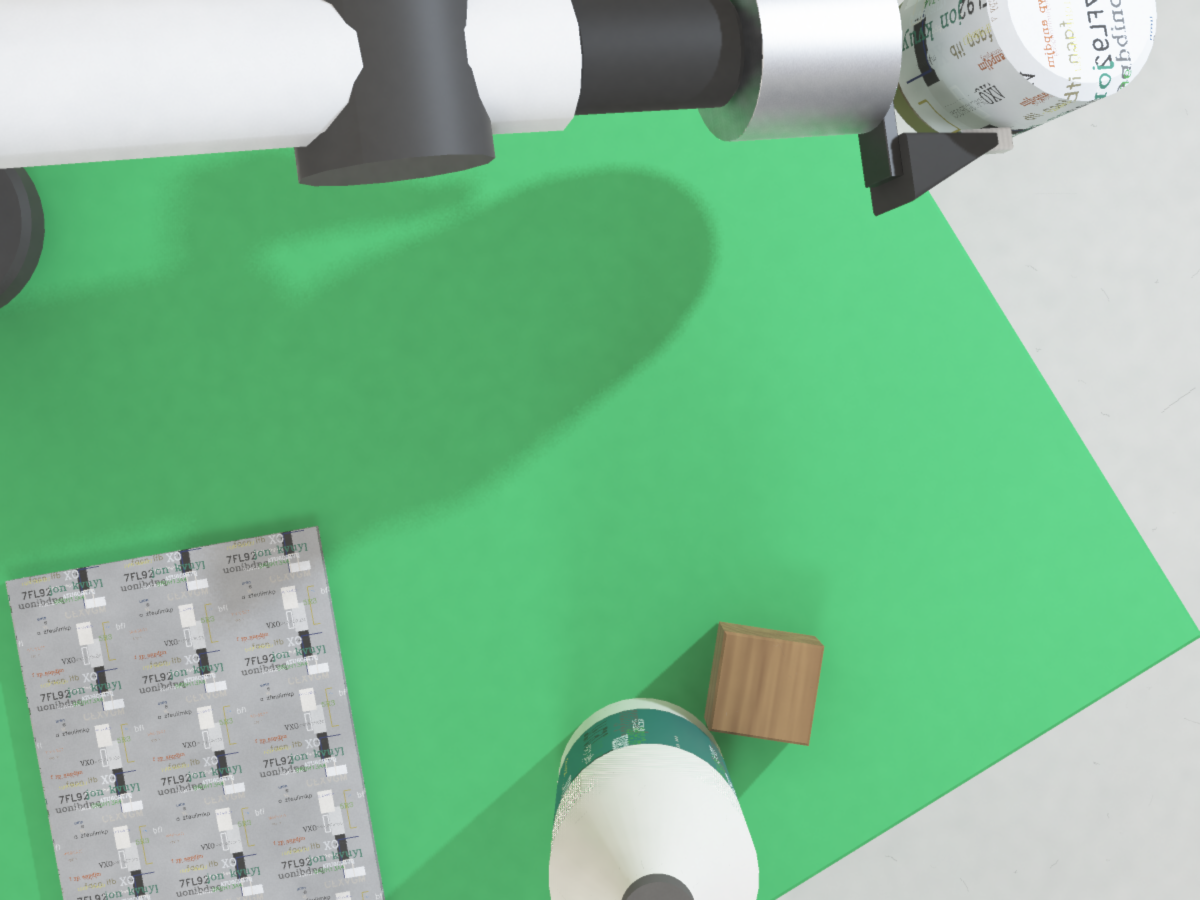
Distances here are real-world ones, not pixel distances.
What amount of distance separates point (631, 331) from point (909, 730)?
25.4 centimetres

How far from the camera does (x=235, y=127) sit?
2.628ft

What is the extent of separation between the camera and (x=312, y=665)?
3.796 feet

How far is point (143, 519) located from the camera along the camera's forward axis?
1164 mm

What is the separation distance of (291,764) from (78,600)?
0.456 ft

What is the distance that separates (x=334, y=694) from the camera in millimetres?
1157

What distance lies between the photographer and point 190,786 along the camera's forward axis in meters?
1.158

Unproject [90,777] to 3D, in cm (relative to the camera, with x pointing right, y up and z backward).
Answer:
(-26.4, -17.0, -115.8)

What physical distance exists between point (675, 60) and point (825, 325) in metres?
0.316

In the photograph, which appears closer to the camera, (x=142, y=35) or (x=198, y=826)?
(x=142, y=35)

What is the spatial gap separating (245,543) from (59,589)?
0.099m

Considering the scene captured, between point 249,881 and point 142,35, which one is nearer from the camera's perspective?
point 142,35

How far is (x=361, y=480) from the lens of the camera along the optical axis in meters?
1.164

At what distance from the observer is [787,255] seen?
1.162 m

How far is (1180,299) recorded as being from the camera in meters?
1.920

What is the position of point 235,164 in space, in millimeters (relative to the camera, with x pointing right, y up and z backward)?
(-189, 148, -1160)
